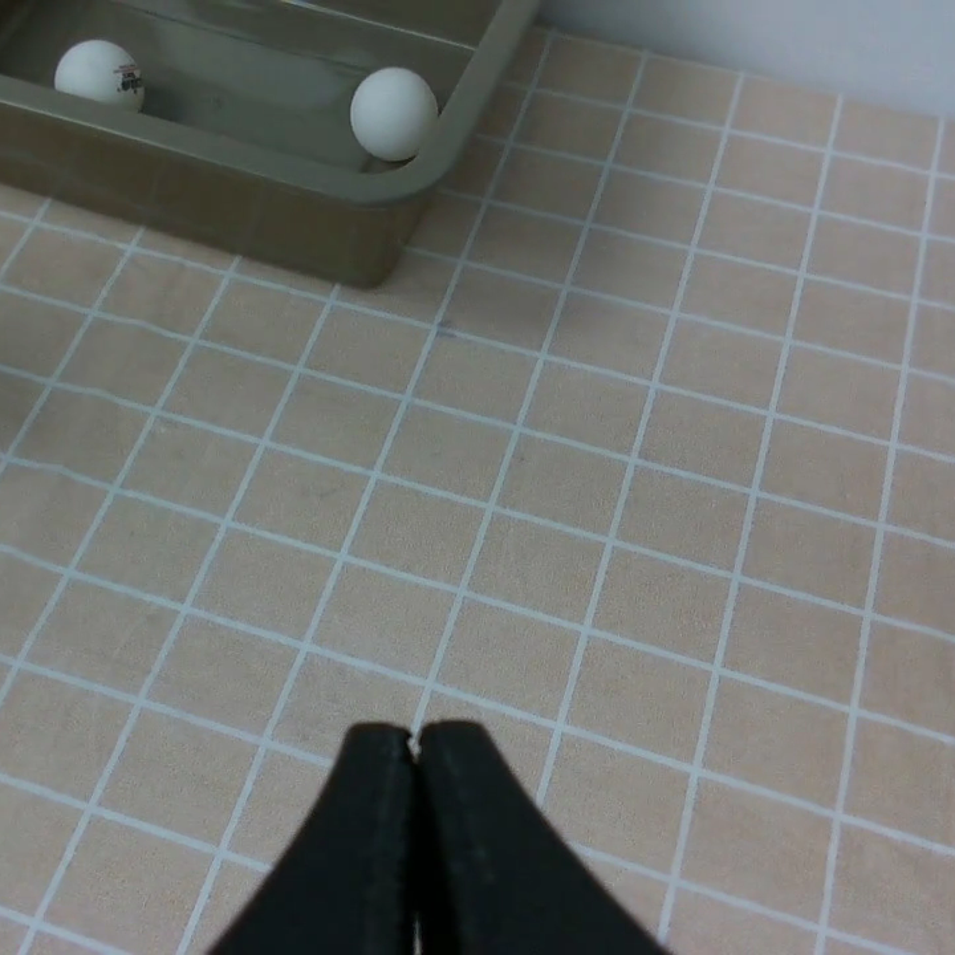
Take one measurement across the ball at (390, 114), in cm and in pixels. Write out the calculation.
Actual size: about 3.9 cm
Opposite edges: (369, 151), (414, 73)
Size in pixels = sqrt((414 - 369)^2 + (151 - 73)^2) = 90 px
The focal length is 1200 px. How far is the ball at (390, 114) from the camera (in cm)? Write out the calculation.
Distance = focal length * actual size / size in pixels = 1200 * 3.9 / 90 = 52.0 cm
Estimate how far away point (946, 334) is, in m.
0.509
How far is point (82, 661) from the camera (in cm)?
43.6
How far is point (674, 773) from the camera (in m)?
0.412
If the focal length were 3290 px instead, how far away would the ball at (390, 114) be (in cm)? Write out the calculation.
Distance = focal length * actual size / size in pixels = 3290 * 3.9 / 90 = 142.6 cm
